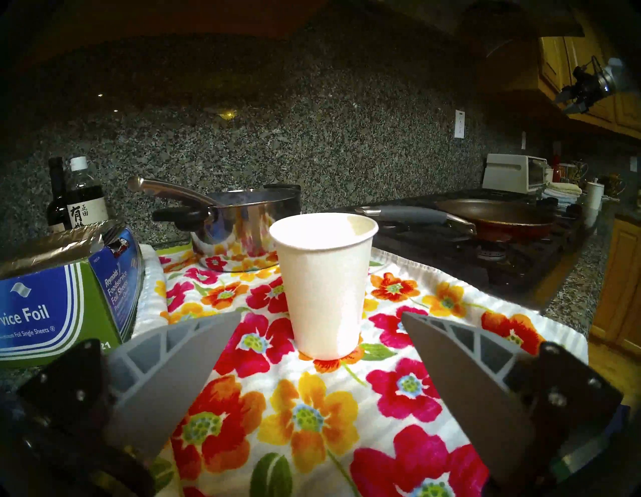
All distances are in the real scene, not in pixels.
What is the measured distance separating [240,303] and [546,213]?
1.740 feet

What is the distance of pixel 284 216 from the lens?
1.197ft

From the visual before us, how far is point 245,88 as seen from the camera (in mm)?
517

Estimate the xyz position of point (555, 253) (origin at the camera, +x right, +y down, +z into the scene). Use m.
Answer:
(0.386, 0.007, 0.337)

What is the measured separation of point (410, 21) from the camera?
65.1cm

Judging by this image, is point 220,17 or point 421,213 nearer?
point 421,213

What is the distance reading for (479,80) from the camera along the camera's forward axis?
0.923 m

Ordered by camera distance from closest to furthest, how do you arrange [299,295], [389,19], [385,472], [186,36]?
[385,472] < [299,295] < [186,36] < [389,19]

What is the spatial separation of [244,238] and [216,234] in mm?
41

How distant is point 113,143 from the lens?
417mm

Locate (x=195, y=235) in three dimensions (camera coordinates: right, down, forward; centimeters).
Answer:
(-18.7, -2.1, 35.6)

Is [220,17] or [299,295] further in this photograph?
[220,17]

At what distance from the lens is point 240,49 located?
1.586 ft

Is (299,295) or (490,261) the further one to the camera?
(490,261)

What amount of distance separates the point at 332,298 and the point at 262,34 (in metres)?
0.638

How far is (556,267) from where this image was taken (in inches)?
12.87

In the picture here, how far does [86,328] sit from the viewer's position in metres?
0.185

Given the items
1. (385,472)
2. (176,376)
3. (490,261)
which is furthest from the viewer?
(490,261)

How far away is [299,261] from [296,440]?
4.29 inches

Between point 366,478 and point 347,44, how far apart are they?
2.776 ft

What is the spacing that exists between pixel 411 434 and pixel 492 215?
48.5 cm

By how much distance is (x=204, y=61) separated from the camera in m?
0.456

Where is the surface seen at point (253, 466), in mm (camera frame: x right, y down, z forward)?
(-37, 121, 117)
